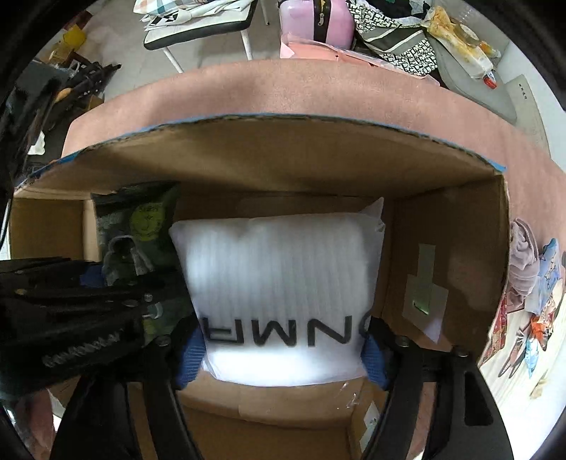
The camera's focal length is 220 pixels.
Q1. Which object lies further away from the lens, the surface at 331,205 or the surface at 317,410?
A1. The surface at 317,410.

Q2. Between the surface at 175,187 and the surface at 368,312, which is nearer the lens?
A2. The surface at 368,312.

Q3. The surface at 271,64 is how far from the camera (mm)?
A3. 148 millimetres.

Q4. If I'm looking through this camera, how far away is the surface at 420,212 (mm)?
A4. 109 millimetres.

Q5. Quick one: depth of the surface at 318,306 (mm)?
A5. 90 millimetres.

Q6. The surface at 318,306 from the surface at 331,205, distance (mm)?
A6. 80 millimetres.

